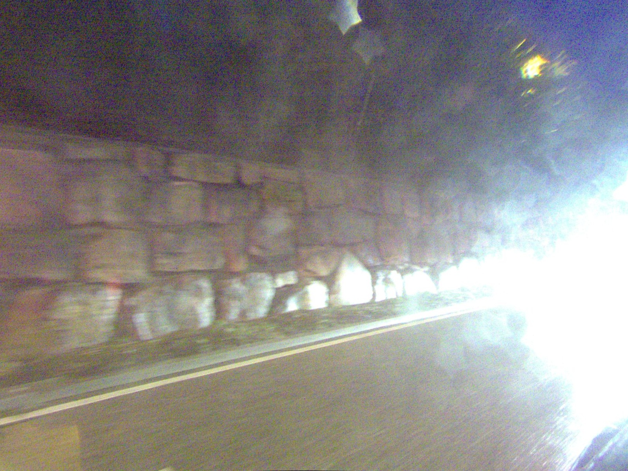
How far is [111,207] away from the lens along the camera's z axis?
4889 millimetres

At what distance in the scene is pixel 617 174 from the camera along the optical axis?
96.3ft

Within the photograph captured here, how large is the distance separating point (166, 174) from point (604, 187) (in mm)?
37500

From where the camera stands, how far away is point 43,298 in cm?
428

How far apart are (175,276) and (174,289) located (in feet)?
0.67

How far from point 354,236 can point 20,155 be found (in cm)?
544

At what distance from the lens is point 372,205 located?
826 cm

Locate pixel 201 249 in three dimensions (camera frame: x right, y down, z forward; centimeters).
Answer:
(-163, 20, 563)

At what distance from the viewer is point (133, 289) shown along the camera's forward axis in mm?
5035

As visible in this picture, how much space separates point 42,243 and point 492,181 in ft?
69.8

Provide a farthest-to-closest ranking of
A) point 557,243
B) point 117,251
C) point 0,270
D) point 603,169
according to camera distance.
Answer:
1. point 603,169
2. point 557,243
3. point 117,251
4. point 0,270

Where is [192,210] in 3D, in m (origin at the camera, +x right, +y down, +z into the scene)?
(-1.77, -0.34, 5.60)

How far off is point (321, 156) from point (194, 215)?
7776mm

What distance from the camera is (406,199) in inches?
361

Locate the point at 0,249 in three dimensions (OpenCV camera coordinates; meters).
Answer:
(-3.34, 0.14, 4.08)

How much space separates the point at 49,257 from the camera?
4366mm

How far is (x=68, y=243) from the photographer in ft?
14.9

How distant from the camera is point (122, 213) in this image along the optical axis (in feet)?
16.3

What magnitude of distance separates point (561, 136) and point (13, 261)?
28.3 metres

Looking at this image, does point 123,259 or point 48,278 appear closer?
point 48,278

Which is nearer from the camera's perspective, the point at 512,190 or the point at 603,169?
the point at 512,190

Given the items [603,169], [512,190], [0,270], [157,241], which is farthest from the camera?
[603,169]
